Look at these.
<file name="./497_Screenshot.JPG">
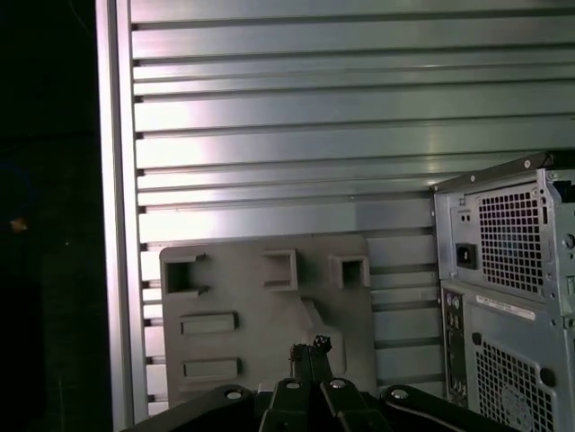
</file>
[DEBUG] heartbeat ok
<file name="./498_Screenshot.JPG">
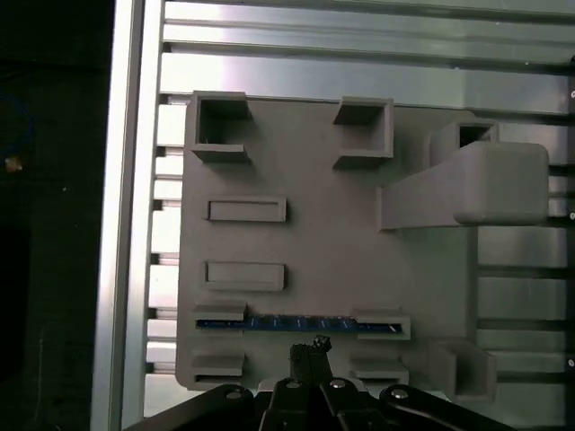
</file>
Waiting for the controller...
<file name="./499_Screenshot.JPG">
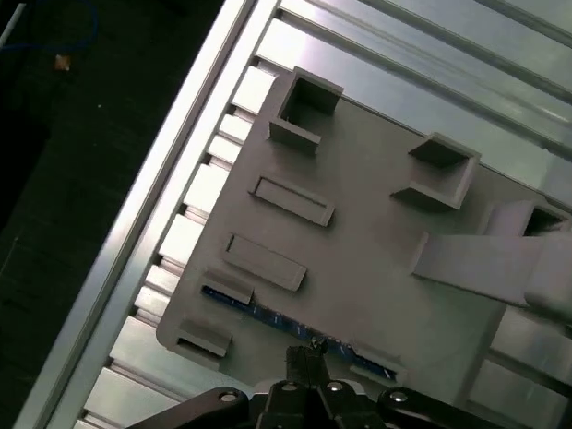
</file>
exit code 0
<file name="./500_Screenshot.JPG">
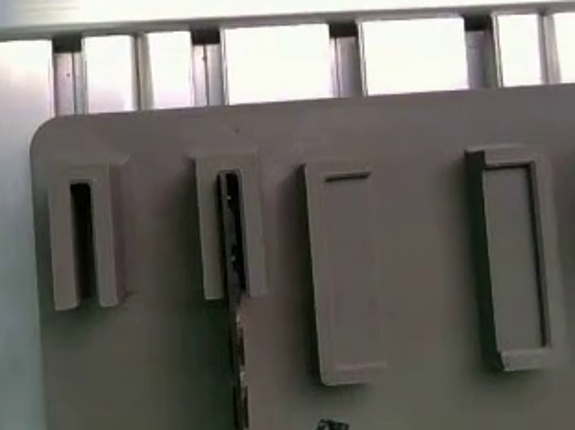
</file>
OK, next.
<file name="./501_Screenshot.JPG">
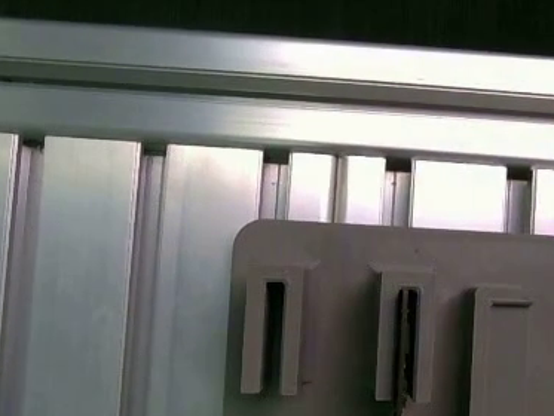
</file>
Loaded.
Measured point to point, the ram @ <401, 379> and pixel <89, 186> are 0.12 metres apart.
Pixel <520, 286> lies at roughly 0.17 metres from the camera.
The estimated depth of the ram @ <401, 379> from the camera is 0.15 metres.
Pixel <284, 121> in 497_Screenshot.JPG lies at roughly 0.38 metres from the camera.
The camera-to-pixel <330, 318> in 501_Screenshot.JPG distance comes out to 0.18 metres.
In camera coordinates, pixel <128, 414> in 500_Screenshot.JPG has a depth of 0.20 metres.
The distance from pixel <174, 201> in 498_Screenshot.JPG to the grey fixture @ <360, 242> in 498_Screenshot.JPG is 0.14 metres.
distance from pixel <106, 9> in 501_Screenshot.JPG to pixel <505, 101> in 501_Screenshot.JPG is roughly 1.01 metres
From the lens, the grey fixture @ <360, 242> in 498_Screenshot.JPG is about 0.26 metres away.
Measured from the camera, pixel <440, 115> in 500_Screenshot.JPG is 0.21 metres away.
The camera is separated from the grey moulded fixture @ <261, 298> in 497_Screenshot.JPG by 0.37 metres.
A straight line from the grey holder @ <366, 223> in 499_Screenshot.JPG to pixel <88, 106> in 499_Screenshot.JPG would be 1.09 metres long.
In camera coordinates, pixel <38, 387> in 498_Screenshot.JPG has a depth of 1.03 metres.
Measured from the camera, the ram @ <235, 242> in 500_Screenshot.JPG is 0.18 metres away.
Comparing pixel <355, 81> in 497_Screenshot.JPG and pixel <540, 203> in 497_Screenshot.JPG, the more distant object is pixel <355, 81> in 497_Screenshot.JPG.
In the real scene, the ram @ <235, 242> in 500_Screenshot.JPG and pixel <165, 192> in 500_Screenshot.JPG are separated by 0.03 metres, point to point.
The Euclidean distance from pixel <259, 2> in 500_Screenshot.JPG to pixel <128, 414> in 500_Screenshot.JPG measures 0.12 metres.
